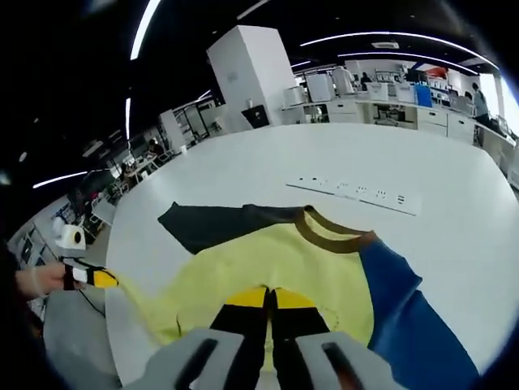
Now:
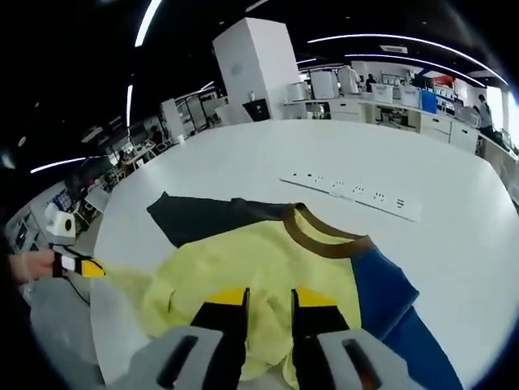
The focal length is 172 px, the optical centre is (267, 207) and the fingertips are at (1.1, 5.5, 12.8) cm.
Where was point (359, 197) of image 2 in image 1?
[363, 196]
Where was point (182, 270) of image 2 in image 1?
[199, 275]
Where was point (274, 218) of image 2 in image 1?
[286, 220]
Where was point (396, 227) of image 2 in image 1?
[398, 221]
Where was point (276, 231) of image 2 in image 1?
[289, 233]
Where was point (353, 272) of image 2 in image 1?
[362, 264]
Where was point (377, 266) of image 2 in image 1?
[383, 258]
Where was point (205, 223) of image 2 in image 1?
[219, 230]
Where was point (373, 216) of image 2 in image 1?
[377, 213]
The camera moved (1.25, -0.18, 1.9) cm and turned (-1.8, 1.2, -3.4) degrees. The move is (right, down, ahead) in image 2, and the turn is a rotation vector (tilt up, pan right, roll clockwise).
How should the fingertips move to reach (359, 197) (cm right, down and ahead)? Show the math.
In image 1: (363, 196)
Lens distortion: too large to triangulate
Depth: about 27.4 cm
Right of the camera: about 16.4 cm
Down from the camera: about -1.8 cm
From the fingertips = (right, down, depth) - fingertips = (16.4, -1.8, 27.4) - (1.1, 5.5, 12.8) = (15.3, -7.3, 14.6) cm
Between the fingers? no
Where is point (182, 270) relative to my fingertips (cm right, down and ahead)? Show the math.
In image 1: (199, 275)
Lens distortion: too large to triangulate
Depth: about 23.1 cm
Right of the camera: about -13.3 cm
Down from the camera: about 9.7 cm
From the fingertips = (right, down, depth) - fingertips = (-13.3, 9.7, 23.1) - (1.1, 5.5, 12.8) = (-14.4, 4.2, 10.3) cm
Between the fingers? no
